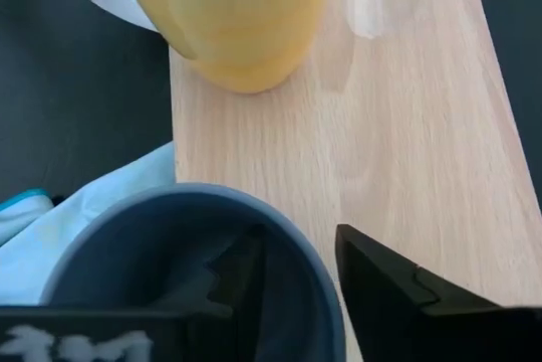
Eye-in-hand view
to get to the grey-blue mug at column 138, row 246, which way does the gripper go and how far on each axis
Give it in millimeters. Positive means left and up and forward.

57, -5, 2

